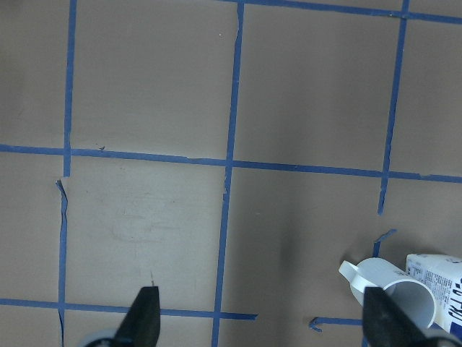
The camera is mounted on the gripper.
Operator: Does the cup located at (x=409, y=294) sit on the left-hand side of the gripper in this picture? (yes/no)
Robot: no
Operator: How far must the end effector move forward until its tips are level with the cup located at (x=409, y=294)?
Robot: 30.5 centimeters
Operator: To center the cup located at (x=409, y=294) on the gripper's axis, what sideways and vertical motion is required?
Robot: right 23.8 centimeters; down 14.9 centimeters
